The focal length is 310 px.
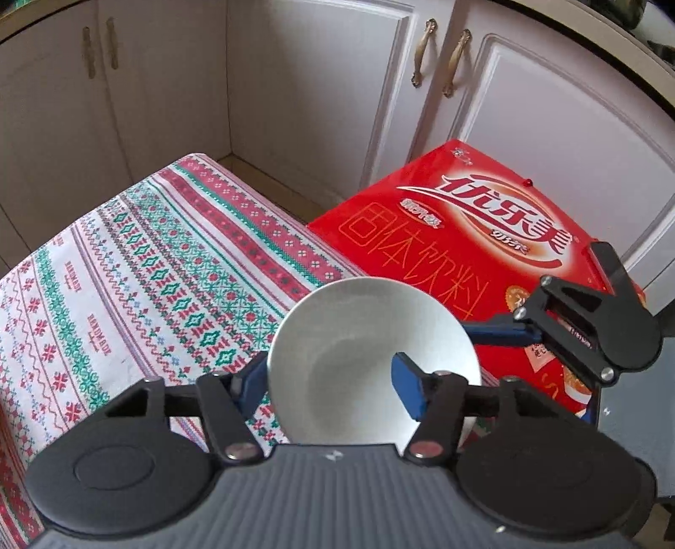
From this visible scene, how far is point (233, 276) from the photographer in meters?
0.223

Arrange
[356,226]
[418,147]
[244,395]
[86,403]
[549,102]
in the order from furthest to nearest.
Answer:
[418,147], [549,102], [356,226], [86,403], [244,395]

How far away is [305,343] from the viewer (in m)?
0.165

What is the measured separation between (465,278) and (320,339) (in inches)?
6.33

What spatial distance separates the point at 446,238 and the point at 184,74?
2.731ft

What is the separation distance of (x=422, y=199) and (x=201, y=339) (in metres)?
0.255

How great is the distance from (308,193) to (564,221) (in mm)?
700

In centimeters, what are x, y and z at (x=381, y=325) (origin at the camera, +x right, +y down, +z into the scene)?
(2.7, 2.4, 18.2)

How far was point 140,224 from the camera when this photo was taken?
0.794 feet

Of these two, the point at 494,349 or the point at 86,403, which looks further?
the point at 494,349

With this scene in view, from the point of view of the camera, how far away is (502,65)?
37.2cm

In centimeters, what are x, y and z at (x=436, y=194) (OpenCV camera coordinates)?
(11.4, -10.0, 32.8)

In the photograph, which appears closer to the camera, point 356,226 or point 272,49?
point 356,226

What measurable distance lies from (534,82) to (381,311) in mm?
490

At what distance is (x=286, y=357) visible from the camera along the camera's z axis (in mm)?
152

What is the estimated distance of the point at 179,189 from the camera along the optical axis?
0.270 m

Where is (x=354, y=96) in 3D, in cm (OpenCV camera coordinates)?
(4.3, -40.3, 58.7)

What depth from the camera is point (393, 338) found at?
0.182m

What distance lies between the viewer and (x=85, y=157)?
1.865ft

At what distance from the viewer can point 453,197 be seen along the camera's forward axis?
33.2 cm

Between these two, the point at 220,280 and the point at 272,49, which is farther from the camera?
the point at 272,49

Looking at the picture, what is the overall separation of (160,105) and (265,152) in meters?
0.364

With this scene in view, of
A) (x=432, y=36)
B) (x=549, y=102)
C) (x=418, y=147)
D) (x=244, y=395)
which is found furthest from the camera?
(x=418, y=147)
